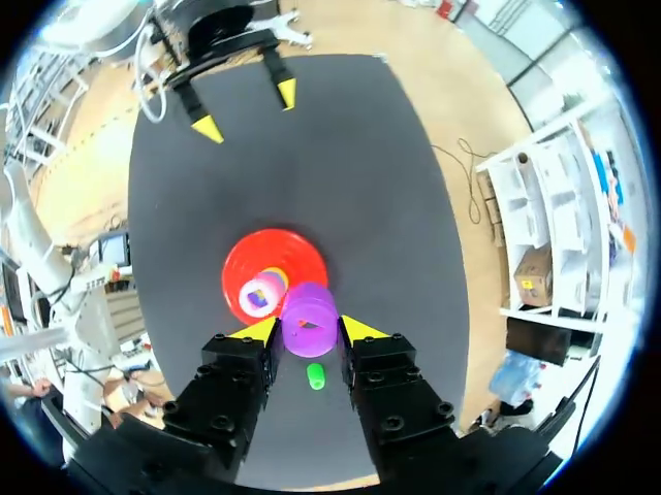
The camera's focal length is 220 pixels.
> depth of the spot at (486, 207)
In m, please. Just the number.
1.256
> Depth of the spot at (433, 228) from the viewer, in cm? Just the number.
39.3
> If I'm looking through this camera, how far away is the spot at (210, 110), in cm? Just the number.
36.2
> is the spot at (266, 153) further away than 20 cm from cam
Yes
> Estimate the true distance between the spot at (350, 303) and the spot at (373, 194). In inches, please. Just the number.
7.9
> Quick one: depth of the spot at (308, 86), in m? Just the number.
0.387
